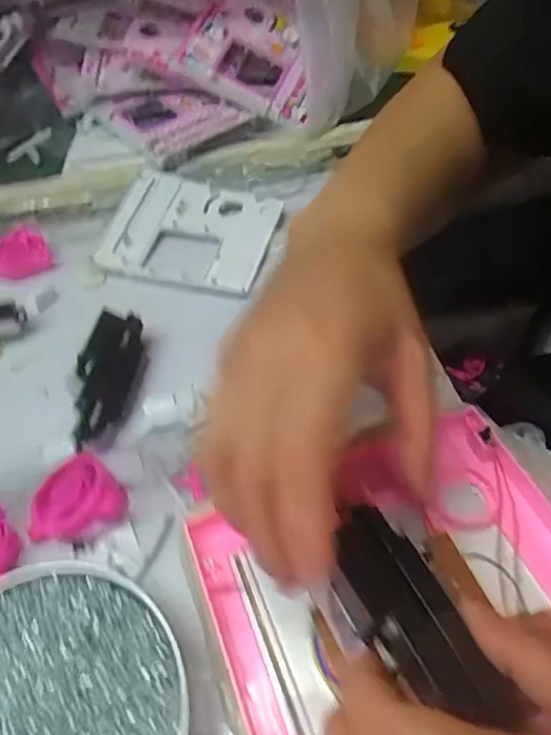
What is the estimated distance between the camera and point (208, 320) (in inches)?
16.55

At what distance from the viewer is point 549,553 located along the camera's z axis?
0.854ft

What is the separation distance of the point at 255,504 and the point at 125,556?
13.2 centimetres

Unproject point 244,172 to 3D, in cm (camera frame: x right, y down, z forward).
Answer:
(-2.9, -18.1, 52.0)

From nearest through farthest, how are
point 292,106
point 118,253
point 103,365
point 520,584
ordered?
point 520,584
point 103,365
point 118,253
point 292,106

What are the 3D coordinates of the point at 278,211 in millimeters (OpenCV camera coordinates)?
(3, -133, 480)

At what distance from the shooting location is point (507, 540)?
265mm

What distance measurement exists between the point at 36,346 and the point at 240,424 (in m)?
0.265

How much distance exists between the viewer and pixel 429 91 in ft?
1.131

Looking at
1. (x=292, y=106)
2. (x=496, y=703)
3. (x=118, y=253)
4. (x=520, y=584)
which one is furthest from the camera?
(x=292, y=106)

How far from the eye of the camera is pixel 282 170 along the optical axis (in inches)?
20.67

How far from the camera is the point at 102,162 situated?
1.767 feet

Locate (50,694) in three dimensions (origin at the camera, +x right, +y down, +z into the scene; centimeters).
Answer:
(-10.3, 14.9, 25.6)

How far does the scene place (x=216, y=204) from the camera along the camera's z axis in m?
0.493

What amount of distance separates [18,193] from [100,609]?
0.396 metres

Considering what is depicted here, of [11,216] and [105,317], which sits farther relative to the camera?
[11,216]

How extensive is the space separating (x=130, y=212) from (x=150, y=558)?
0.322 metres

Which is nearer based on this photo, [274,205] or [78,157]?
[274,205]

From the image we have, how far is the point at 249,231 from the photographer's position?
469 millimetres

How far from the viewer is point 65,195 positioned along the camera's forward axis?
0.515 metres

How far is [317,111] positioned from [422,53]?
195 millimetres

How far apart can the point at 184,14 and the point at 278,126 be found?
165 mm

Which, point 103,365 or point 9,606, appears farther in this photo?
point 103,365
